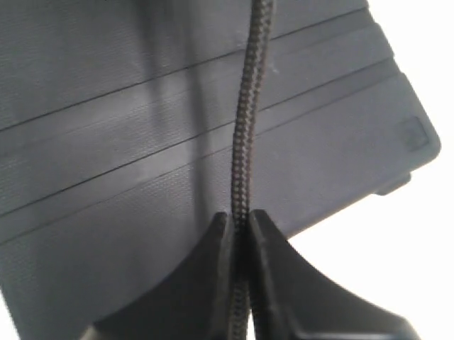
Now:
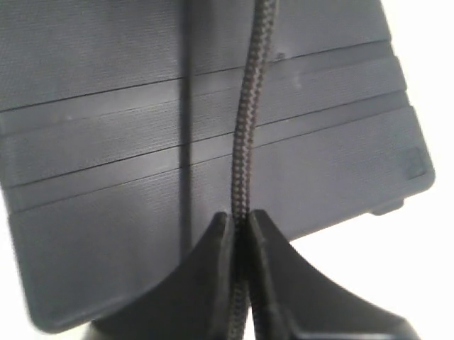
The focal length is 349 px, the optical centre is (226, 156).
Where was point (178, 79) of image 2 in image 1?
[143, 83]
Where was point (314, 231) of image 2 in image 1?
[316, 223]
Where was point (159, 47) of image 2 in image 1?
[118, 52]
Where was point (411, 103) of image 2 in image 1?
[401, 71]
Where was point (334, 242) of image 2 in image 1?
[344, 231]
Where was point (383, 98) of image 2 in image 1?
[370, 70]
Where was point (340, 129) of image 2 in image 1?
[328, 109]
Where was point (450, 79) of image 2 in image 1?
[442, 41]
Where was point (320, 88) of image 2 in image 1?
[299, 69]
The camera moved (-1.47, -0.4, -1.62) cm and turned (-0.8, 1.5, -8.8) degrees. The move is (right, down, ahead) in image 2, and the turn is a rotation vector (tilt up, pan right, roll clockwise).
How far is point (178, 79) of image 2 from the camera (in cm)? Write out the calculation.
Match in image 1: (143, 83)
Lens distortion: small
With the camera's turn undone = (143, 83) rotated by (0.8, -1.5, 8.8) degrees = (146, 65)
Shift in x = 146 - 178 = -32 px
Pixels from centre = 146 - 226 = -80 px
Depth = (focal length * move right - pixels from centre * move ahead) / shift = (349 * (-1.47) - (-80) * (-1.62)) / (-32) = (-513.03 - 129.6) / (-32) = -642.63 / (-32) = 20.1 cm
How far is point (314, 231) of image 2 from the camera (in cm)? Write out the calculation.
Match in image 1: (316, 223)
Lens distortion: small
With the camera's turn undone = (316, 223) rotated by (0.8, -1.5, 8.8) degrees = (295, 230)
Shift in x = 295 - 314 = -19 px
Pixels from centre = 295 - 226 = 69 px
Depth = (focal length * move right - pixels from centre * move ahead) / shift = (349 * (-1.47) - 69 * (-1.62)) / (-19) = (-513.03 - (-111.78)) / (-19) = -401.25 / (-19) = 21.1 cm
